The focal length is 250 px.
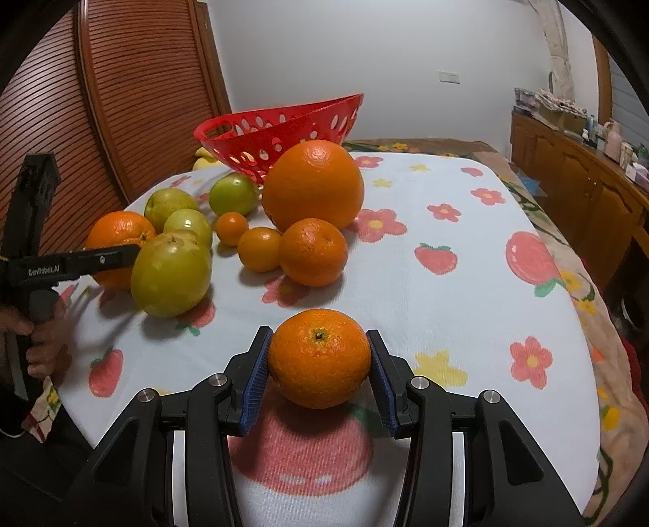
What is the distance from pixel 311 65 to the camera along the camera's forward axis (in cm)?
156.8

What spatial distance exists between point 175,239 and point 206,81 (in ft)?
4.49

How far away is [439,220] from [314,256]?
0.14 metres

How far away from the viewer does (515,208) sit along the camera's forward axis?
214mm

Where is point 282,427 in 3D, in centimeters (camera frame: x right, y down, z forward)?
(-1.8, 8.2, 10.9)

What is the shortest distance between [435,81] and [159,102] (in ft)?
6.35

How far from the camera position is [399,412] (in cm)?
6.6

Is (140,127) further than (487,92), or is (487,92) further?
(487,92)

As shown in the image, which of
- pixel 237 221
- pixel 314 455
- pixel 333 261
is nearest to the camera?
pixel 314 455

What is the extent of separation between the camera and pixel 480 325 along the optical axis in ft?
0.43

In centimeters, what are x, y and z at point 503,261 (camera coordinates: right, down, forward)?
(15.4, -0.6, 16.5)

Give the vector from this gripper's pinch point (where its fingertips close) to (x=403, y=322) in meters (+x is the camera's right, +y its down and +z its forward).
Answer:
(0.052, -0.004, 0.017)

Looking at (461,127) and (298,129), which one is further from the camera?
(461,127)

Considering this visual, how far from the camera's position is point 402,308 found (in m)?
0.15

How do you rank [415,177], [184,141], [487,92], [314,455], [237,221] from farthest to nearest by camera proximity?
1. [487,92]
2. [184,141]
3. [415,177]
4. [237,221]
5. [314,455]

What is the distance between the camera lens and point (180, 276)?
0.489ft

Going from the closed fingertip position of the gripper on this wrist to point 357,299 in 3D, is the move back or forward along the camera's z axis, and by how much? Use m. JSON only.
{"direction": "forward", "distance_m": 0.035}

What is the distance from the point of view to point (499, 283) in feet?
0.49

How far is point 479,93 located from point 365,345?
2.33 m

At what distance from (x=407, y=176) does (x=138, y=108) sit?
41.35 inches

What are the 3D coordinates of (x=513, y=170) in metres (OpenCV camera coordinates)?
(1.482, -0.748, 1.350)

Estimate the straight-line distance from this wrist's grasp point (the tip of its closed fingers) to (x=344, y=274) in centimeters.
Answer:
6.6

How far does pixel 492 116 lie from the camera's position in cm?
143.0

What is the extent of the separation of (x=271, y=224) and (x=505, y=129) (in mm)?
2384

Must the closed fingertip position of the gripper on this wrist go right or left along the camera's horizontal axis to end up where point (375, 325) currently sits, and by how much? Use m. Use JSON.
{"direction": "right", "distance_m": 0.034}

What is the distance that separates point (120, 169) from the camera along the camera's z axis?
651 mm

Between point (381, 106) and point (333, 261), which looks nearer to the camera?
point (333, 261)
